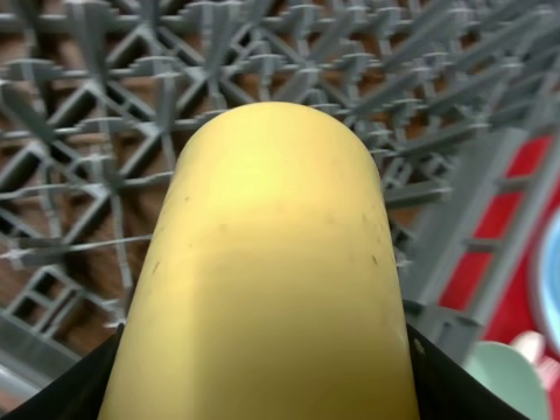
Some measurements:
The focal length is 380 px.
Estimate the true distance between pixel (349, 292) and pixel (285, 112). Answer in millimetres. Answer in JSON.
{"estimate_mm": 52}
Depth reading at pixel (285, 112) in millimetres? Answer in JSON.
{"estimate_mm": 101}
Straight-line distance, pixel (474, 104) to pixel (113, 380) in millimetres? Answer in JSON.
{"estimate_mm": 356}
